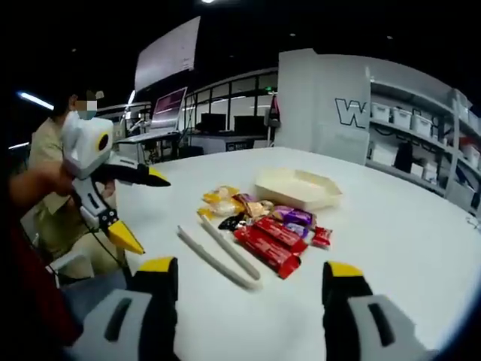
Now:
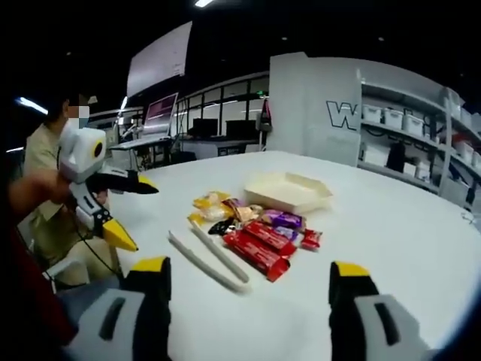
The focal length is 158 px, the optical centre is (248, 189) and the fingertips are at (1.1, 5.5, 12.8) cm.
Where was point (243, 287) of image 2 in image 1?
[254, 284]
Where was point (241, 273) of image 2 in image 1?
[252, 270]
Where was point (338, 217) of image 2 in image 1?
[347, 215]
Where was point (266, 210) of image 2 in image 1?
[277, 207]
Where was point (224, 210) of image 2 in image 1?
[234, 206]
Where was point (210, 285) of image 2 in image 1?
[220, 282]
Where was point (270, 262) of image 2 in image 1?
[282, 259]
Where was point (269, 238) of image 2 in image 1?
[280, 234]
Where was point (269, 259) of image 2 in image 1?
[281, 256]
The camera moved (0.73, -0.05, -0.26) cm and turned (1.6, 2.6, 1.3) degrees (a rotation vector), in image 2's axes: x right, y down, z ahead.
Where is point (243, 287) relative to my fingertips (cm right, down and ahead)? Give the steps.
Match in image 1: (254, 284)
Lens distortion: too large to triangulate
Depth by eye ≈ 14.7 cm
Right of the camera ≈ -0.5 cm
Down from the camera ≈ 10.6 cm
From the fingertips = (right, down, depth) - fingertips = (-0.5, 10.6, 14.7) - (1.1, 5.5, 12.8) = (-1.6, 5.1, 1.9) cm
Would the fingertips close on that exact spot? no
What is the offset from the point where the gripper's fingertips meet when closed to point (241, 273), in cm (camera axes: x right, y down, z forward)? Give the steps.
Match in image 1: (252, 270)
Lens distortion: small
Corrected for the turn = (252, 270) rotated by (-1.6, -2.6, -1.3) degrees = (247, 276)
Parallax in x = 247 - 241 = 6 px, too small to triangulate
Depth by eye ≈ 15.8 cm
Right of the camera ≈ -0.8 cm
Down from the camera ≈ 9.3 cm
From the fingertips = (right, down, depth) - fingertips = (-0.8, 9.3, 15.8) - (1.1, 5.5, 12.8) = (-1.9, 3.8, 3.0) cm
Would the fingertips close on that exact spot? no
